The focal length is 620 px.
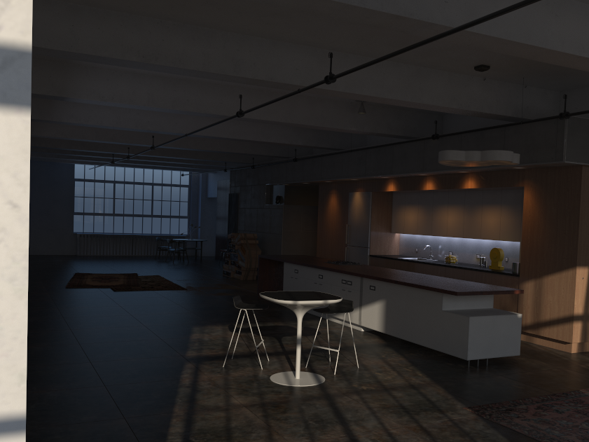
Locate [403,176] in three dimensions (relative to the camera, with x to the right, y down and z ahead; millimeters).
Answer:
(2179, -892, 12324)

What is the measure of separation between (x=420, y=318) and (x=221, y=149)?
9.36m

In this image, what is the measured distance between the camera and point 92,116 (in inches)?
486

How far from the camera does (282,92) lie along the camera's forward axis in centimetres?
1090

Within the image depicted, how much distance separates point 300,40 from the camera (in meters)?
7.63

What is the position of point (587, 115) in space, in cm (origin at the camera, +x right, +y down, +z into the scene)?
(444, -160, 929)

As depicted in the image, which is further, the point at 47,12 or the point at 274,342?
the point at 274,342

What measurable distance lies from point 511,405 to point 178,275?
518 inches

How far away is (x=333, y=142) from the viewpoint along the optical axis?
48.0ft

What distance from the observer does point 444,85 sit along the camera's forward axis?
880cm

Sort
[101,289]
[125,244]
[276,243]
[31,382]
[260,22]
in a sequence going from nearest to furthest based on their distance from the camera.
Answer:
[31,382], [260,22], [101,289], [276,243], [125,244]

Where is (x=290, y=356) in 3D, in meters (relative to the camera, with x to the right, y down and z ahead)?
(-0.04, 1.77, 8.03)

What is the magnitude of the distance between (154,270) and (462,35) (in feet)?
51.1

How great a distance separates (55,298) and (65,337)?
4.24 meters

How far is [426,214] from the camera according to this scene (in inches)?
503

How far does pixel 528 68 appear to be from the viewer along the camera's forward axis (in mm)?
8458

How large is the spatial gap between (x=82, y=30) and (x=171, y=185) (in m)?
19.9

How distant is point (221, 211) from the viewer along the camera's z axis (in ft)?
80.7

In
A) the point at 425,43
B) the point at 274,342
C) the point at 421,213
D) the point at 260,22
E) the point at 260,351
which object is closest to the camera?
the point at 425,43

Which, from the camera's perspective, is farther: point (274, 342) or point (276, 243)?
point (276, 243)

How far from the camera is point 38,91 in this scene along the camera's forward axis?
927cm

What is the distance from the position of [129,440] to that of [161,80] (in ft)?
21.3
